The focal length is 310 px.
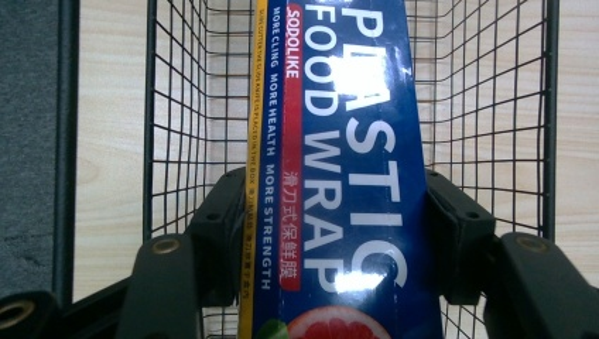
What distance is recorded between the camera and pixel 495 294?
6.8 cm

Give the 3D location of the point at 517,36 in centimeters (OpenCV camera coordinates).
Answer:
(9.7, -6.0, 13.5)

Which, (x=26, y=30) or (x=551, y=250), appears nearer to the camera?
(x=551, y=250)

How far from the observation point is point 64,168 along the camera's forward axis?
0.222 feet

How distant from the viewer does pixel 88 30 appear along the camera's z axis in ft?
0.587

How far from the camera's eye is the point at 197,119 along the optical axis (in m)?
0.184

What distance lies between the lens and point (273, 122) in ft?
0.263

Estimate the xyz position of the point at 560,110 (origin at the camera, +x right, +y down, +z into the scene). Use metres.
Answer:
(0.170, -0.039, 0.199)

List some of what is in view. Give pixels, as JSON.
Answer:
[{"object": "black wire basket", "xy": [177, 106]}]

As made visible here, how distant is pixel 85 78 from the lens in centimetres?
17.9

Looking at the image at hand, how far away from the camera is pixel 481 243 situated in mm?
71

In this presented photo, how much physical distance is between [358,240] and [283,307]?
2.3 cm

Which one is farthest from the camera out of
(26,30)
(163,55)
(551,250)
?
(26,30)

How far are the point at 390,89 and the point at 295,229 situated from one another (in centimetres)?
4.7

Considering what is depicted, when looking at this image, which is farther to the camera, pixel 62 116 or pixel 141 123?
pixel 141 123

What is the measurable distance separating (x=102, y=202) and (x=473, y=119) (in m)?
0.235

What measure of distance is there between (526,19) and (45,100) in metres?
1.038

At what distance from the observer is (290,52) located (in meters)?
0.085
